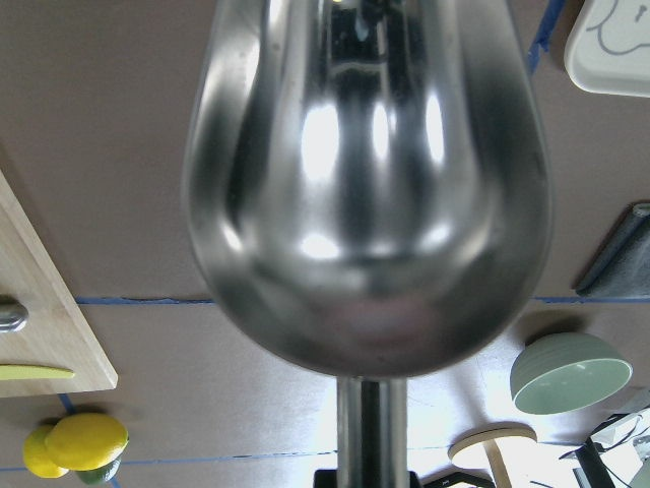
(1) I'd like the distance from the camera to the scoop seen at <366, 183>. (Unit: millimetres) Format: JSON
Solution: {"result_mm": 115}
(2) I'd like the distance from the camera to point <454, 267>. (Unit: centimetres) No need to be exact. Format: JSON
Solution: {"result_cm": 12}
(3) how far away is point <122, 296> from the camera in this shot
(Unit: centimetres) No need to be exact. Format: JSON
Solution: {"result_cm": 43}
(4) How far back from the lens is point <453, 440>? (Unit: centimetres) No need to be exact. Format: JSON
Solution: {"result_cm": 78}
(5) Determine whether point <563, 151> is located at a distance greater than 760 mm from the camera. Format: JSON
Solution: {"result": false}
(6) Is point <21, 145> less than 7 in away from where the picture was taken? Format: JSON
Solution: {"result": false}
